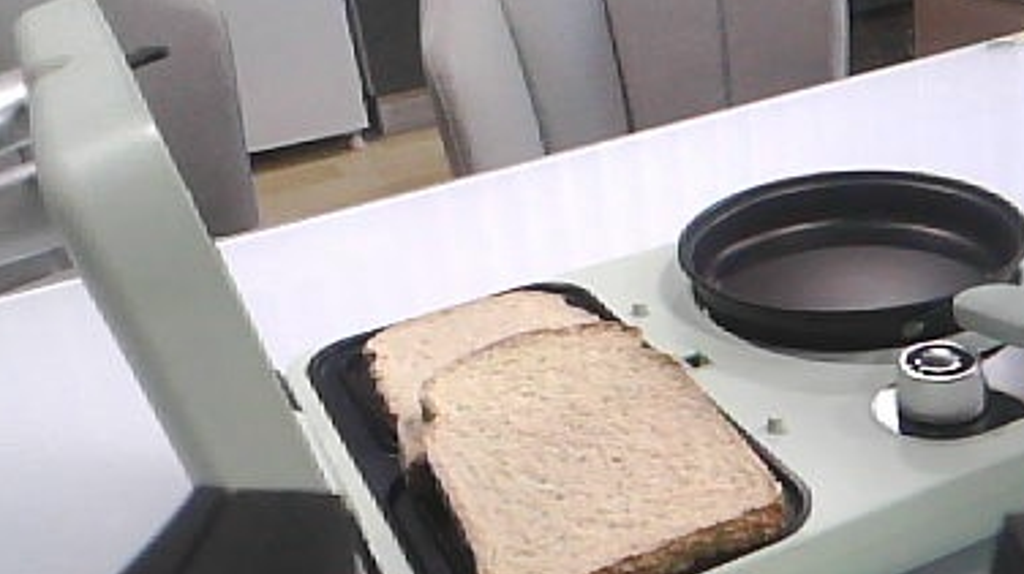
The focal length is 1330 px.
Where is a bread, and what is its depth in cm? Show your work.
Location: (597, 480)
Opposite edges: (454, 512), (718, 410)
Size in pixels = sqrt((718 - 454)**2 + (512 - 410)**2) = 283 px
Actual size ~ 10.3 cm
Distance = focal length * actual size / size in pixels = 1330 * 10.3 / 283 = 48.4 cm
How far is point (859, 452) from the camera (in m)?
0.500
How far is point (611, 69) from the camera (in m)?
1.523
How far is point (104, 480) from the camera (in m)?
0.651
